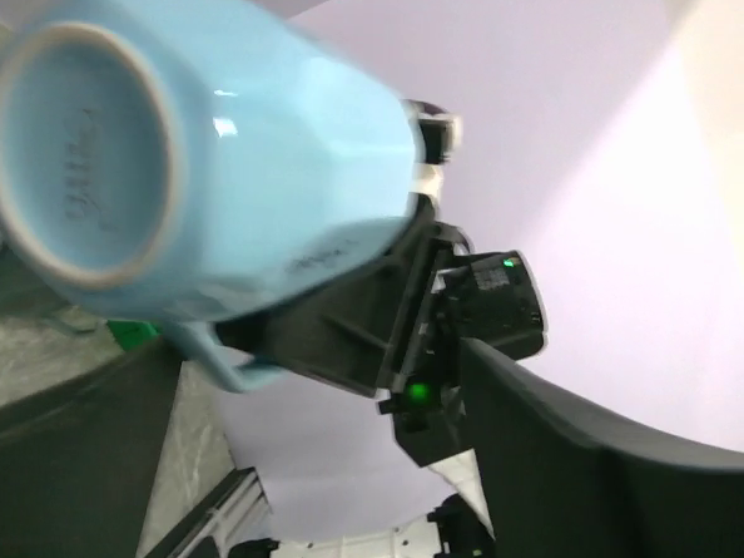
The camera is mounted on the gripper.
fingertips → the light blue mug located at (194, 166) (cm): 7.8
